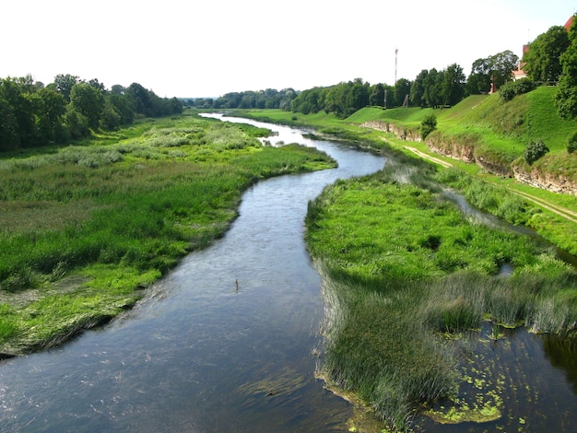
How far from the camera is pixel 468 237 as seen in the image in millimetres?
23203

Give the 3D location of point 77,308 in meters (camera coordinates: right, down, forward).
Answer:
(-8.08, 3.52, 16.52)

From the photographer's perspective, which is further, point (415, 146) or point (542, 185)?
point (415, 146)

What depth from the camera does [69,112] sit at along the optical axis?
228ft

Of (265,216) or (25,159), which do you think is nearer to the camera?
(265,216)

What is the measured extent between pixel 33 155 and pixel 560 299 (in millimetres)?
57393

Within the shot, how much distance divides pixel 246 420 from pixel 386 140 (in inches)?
2619

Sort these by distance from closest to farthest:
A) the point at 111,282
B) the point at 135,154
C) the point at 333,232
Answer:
1. the point at 111,282
2. the point at 333,232
3. the point at 135,154

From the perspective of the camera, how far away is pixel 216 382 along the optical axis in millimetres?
12758

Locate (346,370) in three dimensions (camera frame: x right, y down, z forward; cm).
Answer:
(168, 450, 1254)

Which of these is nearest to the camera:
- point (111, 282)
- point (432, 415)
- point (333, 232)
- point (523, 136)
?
point (432, 415)

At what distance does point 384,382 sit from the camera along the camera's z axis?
38.2 feet

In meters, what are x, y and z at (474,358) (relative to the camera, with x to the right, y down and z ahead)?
(5.80, 4.45, 13.45)

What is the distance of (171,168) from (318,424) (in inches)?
1450

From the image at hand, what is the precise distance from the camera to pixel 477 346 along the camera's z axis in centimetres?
1412

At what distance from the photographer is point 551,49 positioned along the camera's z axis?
5112 cm

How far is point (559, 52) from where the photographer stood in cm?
5112

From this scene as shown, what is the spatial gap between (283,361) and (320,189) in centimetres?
2651

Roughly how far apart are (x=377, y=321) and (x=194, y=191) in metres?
22.8

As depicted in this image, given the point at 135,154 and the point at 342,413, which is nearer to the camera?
the point at 342,413

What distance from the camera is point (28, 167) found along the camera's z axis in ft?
137

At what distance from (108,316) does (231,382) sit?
6614 mm

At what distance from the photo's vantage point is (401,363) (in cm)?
1223
